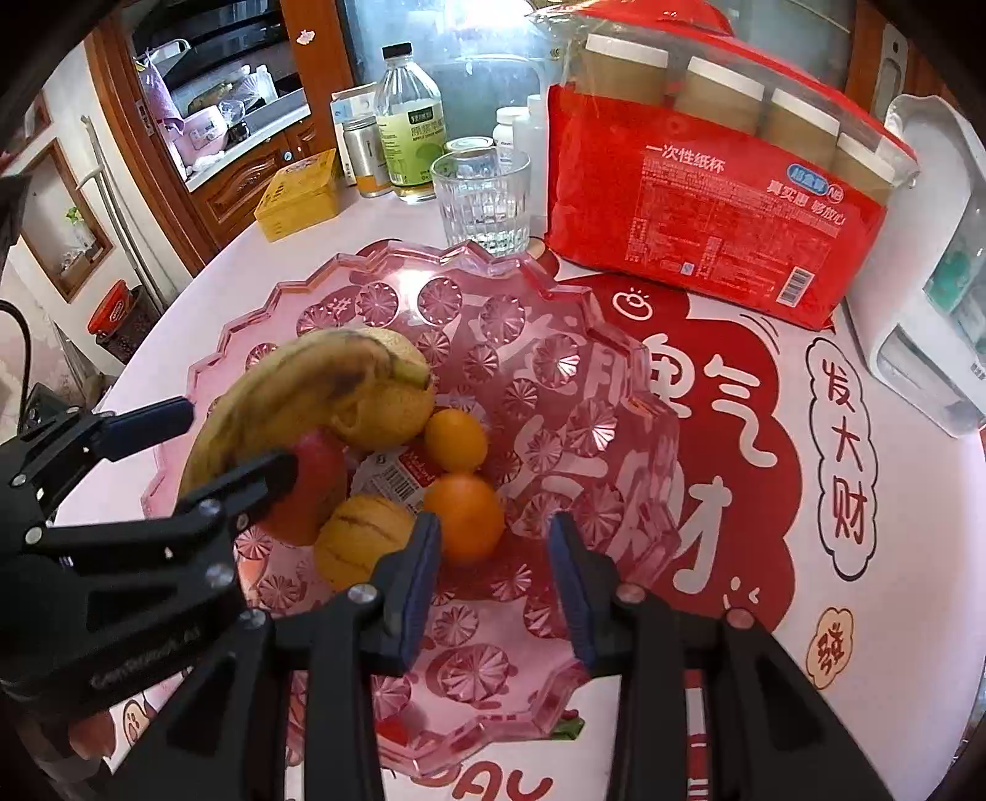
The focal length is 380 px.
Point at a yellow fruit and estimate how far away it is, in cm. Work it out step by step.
Pixel: (456, 443)
Edges: (431, 416), (480, 465)
Size in pixels = √((480 − 431)² + (465 − 416)²) = 69 px
True size ≈ 3.6 cm
Depth = focal length × true size ÷ size in pixels = 380 × 3.6 ÷ 69 = 19.8 cm
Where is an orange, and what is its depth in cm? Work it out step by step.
Pixel: (467, 507)
Edges: (448, 474), (484, 558)
Size in pixels = √((484 − 448)² + (558 − 474)²) = 91 px
True size ≈ 4.3 cm
Depth = focal length × true size ÷ size in pixels = 380 × 4.3 ÷ 91 = 18.0 cm
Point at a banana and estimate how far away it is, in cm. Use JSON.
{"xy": [313, 382], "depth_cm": 14.4}
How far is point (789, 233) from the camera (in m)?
0.187
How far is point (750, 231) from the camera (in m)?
0.202
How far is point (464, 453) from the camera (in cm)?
19.4
